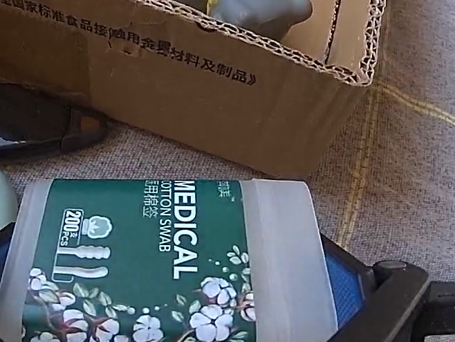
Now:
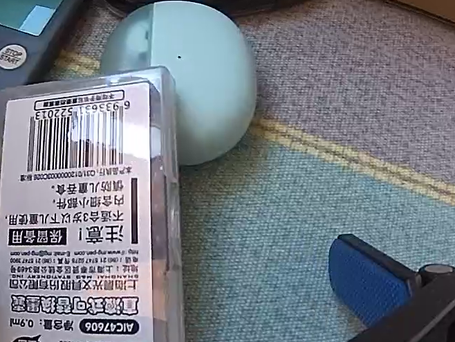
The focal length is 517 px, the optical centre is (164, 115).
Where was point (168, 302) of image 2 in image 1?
out of view
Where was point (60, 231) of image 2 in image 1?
out of view
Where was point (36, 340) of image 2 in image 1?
out of view
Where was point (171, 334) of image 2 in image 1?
out of view
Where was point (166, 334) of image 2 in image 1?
out of view
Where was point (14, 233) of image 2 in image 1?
out of view
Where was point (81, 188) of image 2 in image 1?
out of view
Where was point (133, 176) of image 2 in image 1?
out of view
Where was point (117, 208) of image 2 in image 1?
out of view
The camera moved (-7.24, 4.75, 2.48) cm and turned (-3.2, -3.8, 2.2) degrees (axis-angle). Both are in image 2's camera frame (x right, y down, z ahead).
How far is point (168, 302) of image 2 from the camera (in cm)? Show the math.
Match in image 1: out of view, so can't triangulate
Estimated depth: about 11.1 cm
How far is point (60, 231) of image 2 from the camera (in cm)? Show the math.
Match in image 1: out of view, so can't triangulate
Estimated depth: about 12.1 cm
